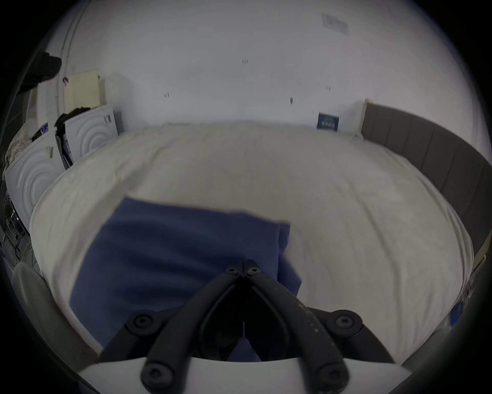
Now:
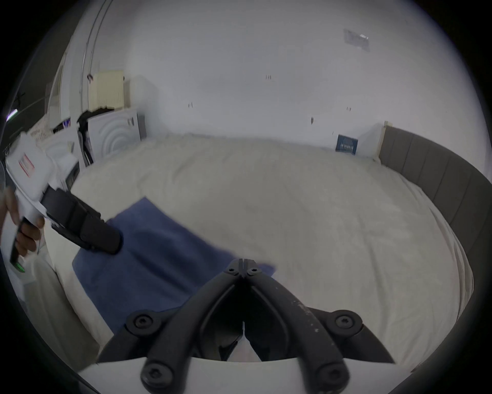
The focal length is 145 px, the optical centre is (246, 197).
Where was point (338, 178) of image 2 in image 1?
[322, 150]
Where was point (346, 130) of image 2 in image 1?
[327, 109]
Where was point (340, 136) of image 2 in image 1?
[320, 114]
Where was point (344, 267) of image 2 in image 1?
[343, 230]
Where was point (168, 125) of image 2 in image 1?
[145, 117]
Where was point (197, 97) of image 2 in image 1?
[173, 86]
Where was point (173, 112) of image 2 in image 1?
[150, 104]
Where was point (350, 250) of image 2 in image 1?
[346, 213]
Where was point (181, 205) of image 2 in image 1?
[163, 186]
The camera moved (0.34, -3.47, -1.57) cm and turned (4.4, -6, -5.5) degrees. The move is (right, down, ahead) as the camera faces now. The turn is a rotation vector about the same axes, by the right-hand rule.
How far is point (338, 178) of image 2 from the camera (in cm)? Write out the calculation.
In image 1: (322, 150)
Lens distortion: too large to triangulate
Estimated depth ≈ 45.0 cm
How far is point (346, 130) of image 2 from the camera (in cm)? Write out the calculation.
In image 1: (327, 109)
Lens distortion: too large to triangulate
Estimated depth ≈ 85.0 cm
